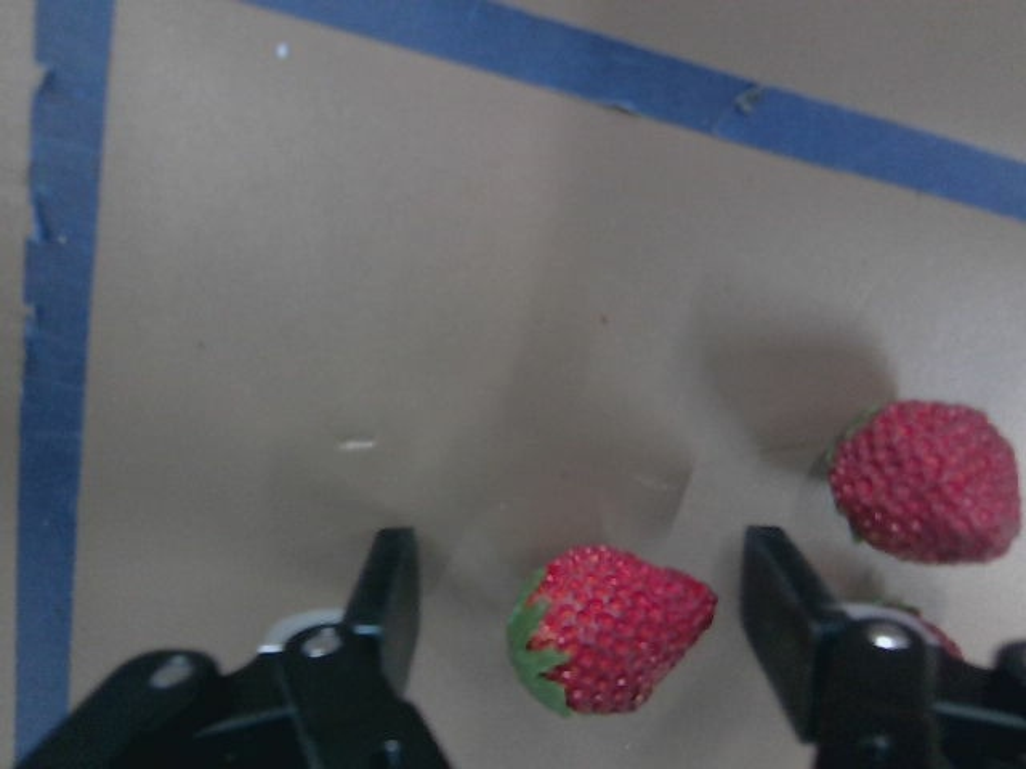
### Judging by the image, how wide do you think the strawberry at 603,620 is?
30 mm

